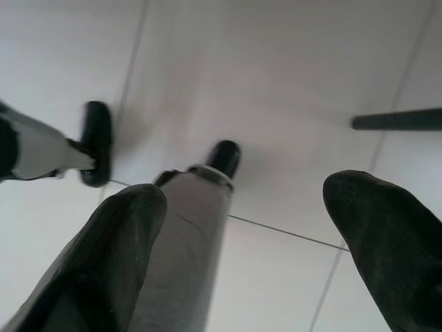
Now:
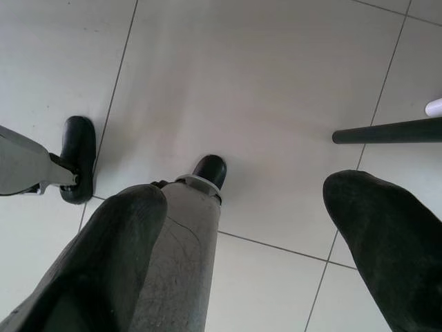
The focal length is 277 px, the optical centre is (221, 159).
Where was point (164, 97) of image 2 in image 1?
[178, 81]
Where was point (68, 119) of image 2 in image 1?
[85, 104]
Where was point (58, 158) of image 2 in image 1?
[76, 143]
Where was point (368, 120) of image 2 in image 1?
[390, 104]
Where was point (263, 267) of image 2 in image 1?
[275, 252]
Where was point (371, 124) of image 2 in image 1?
[393, 109]
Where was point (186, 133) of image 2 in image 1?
[200, 118]
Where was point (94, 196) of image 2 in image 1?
[111, 179]
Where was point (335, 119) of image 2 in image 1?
[354, 104]
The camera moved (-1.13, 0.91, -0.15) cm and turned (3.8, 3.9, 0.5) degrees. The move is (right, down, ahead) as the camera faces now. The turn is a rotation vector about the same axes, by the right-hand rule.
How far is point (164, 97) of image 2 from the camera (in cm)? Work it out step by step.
Match in image 1: (178, 81)
Lens distortion: small
With the camera's turn undone = (178, 81) rotated by (-3.8, -3.9, -0.5) degrees = (159, 100)
Shift in x = 159 − 164 = -5 px, too small to triangulate
Depth by eye ≈ 61.4 cm
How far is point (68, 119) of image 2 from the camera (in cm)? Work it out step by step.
Match in image 1: (85, 104)
Lens distortion: small
With the camera's turn undone = (85, 104) rotated by (-3.8, -3.9, -0.5) degrees = (62, 123)
Shift in x = 62 − 68 = -6 px, too small to triangulate
Depth by eye ≈ 61.2 cm
